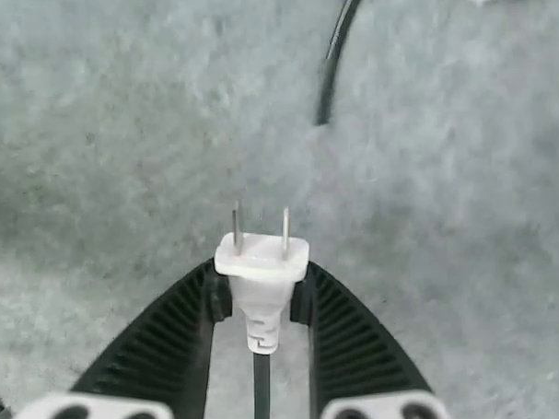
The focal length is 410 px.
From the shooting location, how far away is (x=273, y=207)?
0.651 ft

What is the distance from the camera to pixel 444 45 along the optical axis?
16.0 cm

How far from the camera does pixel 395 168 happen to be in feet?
0.604

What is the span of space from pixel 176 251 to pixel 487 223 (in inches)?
6.00

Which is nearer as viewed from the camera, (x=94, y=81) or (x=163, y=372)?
(x=163, y=372)

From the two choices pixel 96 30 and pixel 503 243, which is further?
pixel 503 243

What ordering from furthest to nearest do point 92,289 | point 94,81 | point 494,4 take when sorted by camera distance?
point 92,289 → point 94,81 → point 494,4

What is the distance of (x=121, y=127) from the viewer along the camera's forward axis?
0.186 m

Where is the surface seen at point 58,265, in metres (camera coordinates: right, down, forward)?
(-0.118, 0.030, 0.224)

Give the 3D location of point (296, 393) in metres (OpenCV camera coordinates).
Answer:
(0.011, 0.113, 0.256)

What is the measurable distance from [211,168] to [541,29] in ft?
0.472

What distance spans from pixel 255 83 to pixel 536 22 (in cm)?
10.9

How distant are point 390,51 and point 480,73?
1.44 inches

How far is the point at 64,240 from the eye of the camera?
216 millimetres

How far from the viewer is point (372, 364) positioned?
3.42 inches

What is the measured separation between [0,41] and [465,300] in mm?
246

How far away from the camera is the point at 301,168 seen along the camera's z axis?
18.8cm

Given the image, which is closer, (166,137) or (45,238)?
(166,137)

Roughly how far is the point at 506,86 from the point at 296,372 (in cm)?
18.6

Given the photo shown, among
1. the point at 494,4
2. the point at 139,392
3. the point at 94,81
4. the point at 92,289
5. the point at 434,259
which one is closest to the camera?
the point at 139,392

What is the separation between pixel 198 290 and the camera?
0.357 ft

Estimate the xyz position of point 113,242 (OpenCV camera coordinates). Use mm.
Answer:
(-85, 17, 215)

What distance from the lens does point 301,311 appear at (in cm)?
11.4
